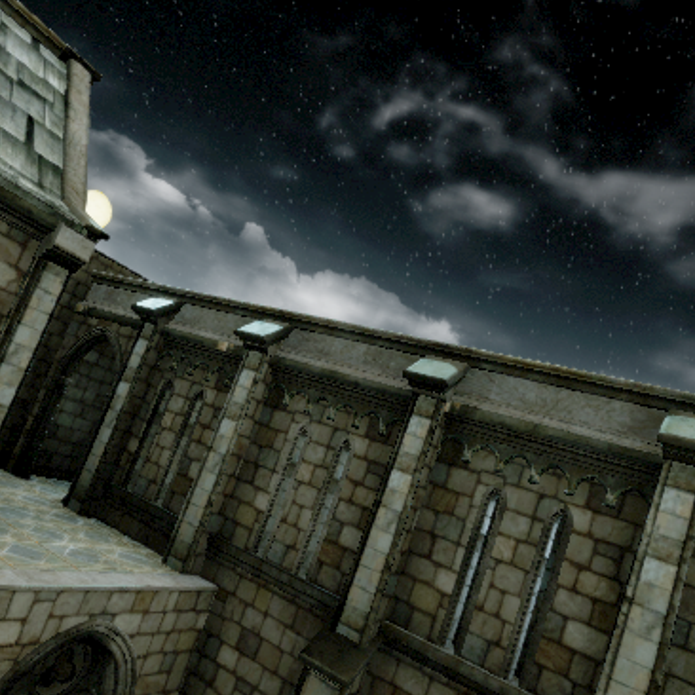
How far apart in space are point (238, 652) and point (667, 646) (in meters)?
6.62

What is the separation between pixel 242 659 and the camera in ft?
33.0

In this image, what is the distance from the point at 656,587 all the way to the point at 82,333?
1299cm

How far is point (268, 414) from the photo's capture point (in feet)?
38.0

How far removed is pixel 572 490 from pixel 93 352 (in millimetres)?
12295

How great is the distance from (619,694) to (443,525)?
3132mm

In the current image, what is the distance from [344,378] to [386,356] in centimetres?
84

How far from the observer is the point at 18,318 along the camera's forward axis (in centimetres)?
913

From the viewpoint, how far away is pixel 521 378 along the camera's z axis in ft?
31.0

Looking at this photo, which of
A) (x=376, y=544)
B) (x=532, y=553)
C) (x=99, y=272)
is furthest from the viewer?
(x=99, y=272)

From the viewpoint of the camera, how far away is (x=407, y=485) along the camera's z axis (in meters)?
9.38

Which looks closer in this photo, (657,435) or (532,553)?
(657,435)

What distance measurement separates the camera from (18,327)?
912 centimetres

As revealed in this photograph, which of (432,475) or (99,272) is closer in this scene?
(432,475)

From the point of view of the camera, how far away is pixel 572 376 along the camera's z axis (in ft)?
29.4

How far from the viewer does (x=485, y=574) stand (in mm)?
8774

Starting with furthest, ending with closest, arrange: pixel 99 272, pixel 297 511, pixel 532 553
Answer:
pixel 99 272 > pixel 297 511 > pixel 532 553

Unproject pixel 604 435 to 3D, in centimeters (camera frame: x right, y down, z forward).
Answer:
(362, 127, 853)

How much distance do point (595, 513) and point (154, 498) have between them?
832 centimetres

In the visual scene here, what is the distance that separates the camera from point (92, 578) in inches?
346

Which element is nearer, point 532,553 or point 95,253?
point 532,553

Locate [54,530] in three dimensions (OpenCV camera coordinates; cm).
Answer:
(-522, 329, 1065)

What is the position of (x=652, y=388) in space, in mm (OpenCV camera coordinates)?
(4207, 593, 8401)
